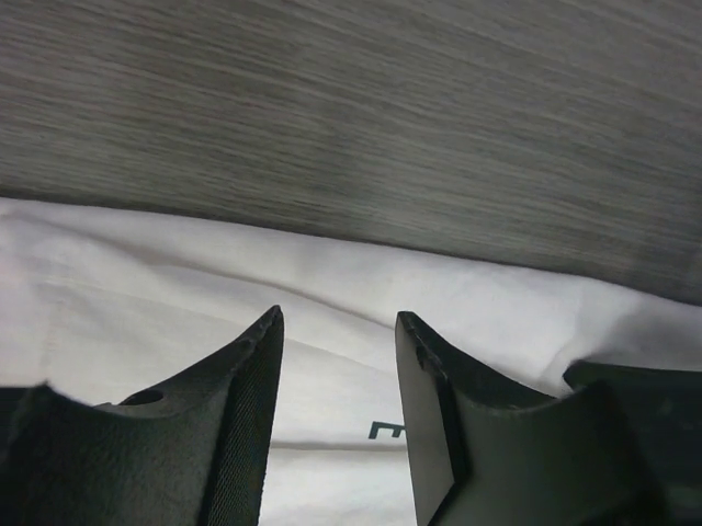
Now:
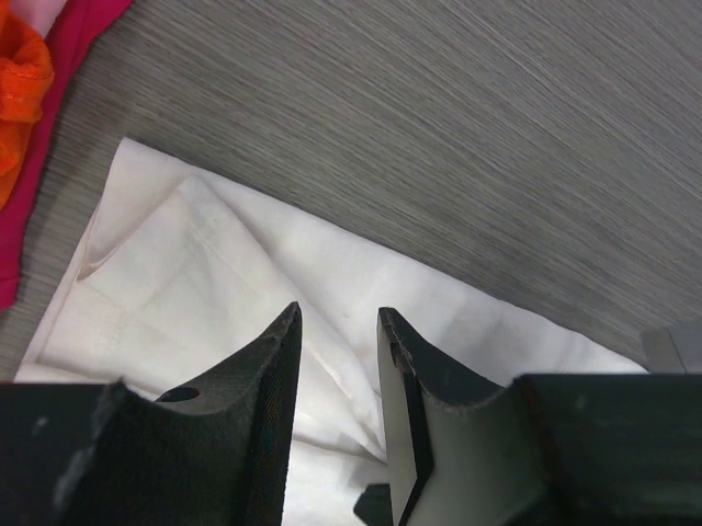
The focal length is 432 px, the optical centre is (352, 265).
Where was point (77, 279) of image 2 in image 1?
out of view
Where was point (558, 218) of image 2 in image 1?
[521, 155]
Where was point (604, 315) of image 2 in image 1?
[600, 256]
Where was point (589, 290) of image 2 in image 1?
[575, 233]
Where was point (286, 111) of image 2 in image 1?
[120, 121]
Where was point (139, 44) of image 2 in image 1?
out of view
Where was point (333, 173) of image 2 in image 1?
[204, 181]
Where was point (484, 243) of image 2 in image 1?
[421, 213]
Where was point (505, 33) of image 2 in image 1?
out of view
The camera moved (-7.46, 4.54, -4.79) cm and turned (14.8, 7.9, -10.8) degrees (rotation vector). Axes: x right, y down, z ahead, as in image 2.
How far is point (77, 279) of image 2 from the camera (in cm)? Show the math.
In image 1: out of view, so can't triangulate
Estimated depth: about 18.9 cm
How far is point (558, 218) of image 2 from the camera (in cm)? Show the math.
In image 1: (521, 155)
Lens distortion: small
Without the rotation = (521, 155) rotated by (-14.8, -7.9, 10.8) degrees = (459, 296)
Disparity in x = 459 - 558 = -99 px
Pixels from centre = 459 - 352 = 107 px
Depth = (focal length * move right - pixels from centre * move ahead) / disparity = (432 * (-7.46) - 107 * (-4.79)) / (-99) = (-3222.72 - (-512.53)) / (-99) = -2710.19 / (-99) = 27.4 cm
